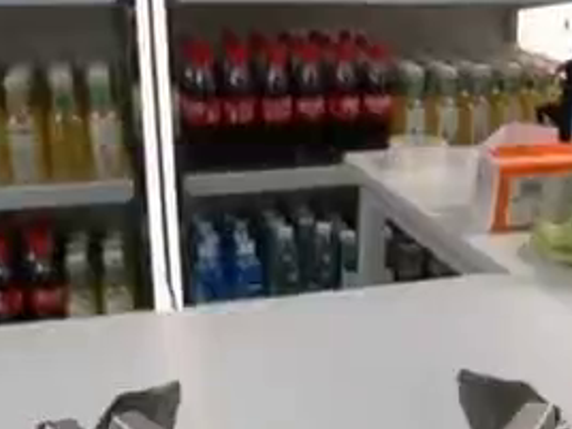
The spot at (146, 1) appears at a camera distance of 1.15m.
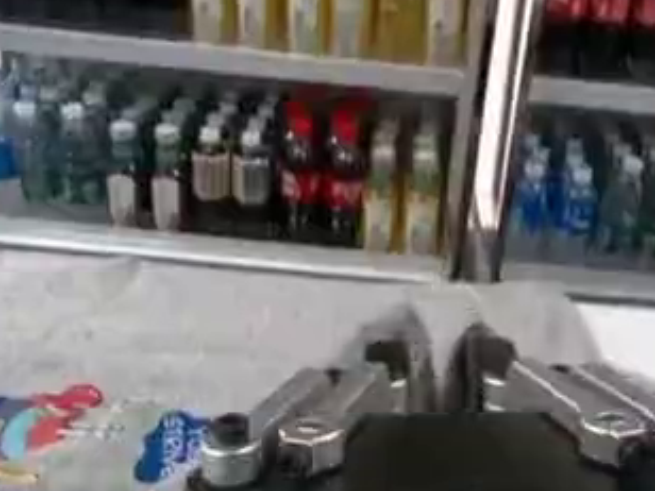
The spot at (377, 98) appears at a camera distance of 1.28m.
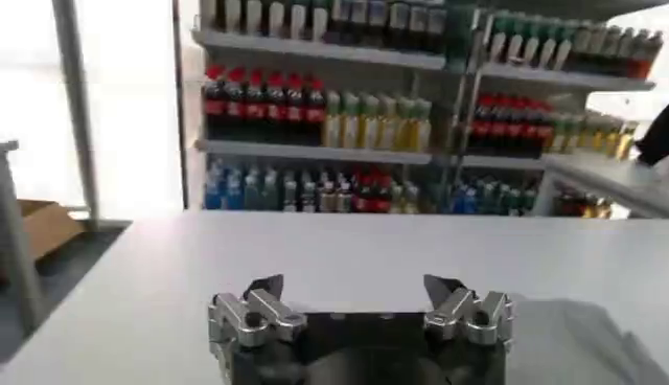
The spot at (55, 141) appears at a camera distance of 1.72m.
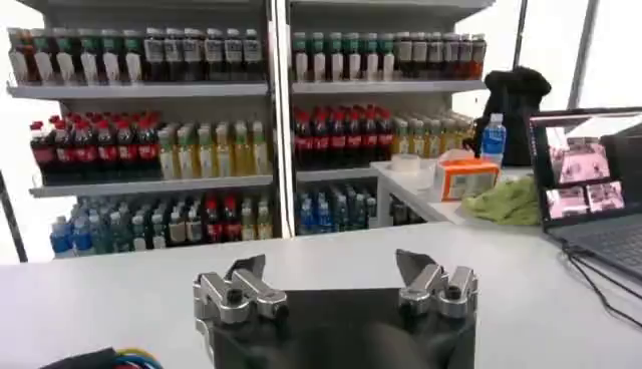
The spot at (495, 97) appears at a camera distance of 1.22m.
